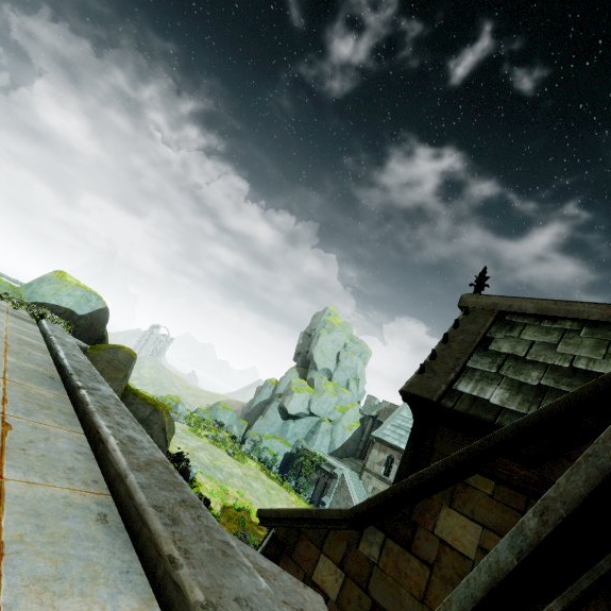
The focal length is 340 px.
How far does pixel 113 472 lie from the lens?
9.39 ft

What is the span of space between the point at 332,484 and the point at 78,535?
3154 cm

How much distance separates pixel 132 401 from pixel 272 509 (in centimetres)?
1035

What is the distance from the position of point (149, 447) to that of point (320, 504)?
31.2 m

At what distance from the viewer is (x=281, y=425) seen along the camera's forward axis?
37316mm

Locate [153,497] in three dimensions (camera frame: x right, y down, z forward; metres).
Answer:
(-1.16, 1.48, 2.60)

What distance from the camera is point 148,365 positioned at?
7497cm

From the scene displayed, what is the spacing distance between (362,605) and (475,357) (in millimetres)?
4727

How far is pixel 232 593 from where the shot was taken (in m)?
1.95

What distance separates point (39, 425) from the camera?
3.46m

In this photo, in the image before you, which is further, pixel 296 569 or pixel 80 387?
pixel 296 569

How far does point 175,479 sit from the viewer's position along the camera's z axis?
3.15 metres

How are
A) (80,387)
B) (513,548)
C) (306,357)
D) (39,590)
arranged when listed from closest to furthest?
(513,548)
(39,590)
(80,387)
(306,357)

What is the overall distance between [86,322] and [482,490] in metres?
15.6

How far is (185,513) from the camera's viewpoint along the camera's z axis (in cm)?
260

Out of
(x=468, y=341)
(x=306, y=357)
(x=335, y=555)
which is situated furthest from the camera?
(x=306, y=357)

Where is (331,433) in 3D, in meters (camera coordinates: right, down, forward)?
(2.73, 13.85, 36.97)

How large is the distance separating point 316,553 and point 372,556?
111 centimetres

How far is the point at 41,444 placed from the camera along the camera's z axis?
3.09 metres

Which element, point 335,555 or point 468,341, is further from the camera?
point 468,341

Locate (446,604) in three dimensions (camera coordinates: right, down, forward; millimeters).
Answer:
(719, 1524, 1762)

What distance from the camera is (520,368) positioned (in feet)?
21.2
